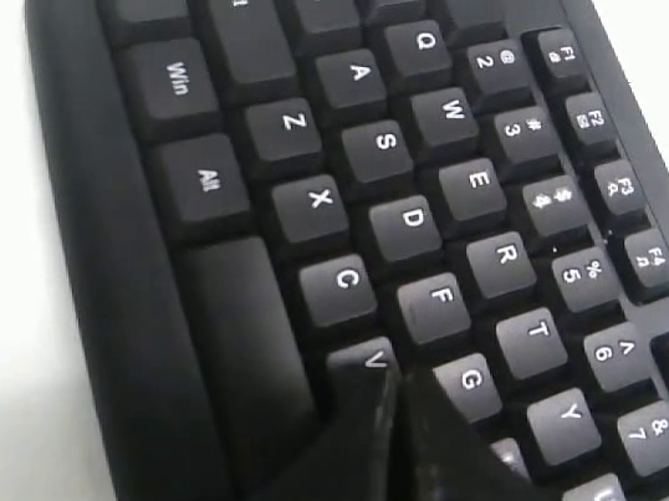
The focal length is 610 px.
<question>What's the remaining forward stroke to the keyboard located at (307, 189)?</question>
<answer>3.2 cm</answer>
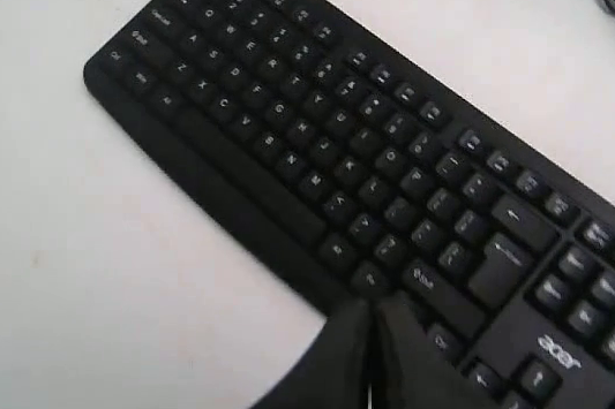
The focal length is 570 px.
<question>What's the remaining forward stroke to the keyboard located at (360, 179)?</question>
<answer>20.2 cm</answer>
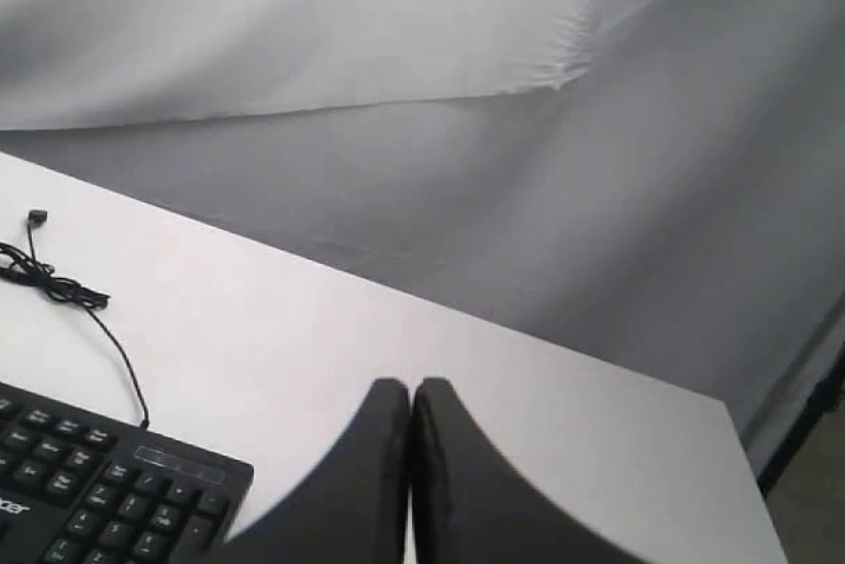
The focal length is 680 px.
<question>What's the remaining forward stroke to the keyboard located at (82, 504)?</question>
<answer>21.5 cm</answer>
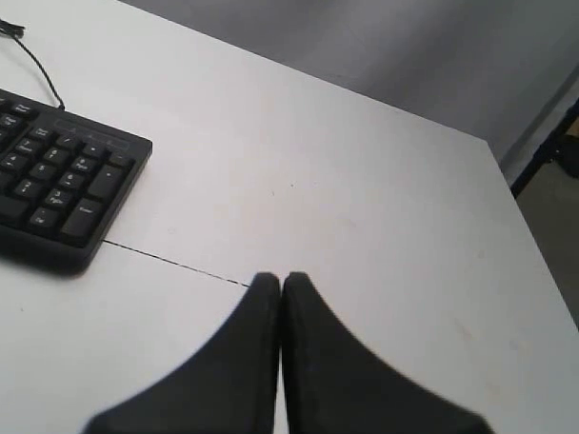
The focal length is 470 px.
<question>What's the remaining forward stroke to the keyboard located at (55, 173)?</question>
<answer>20.4 cm</answer>
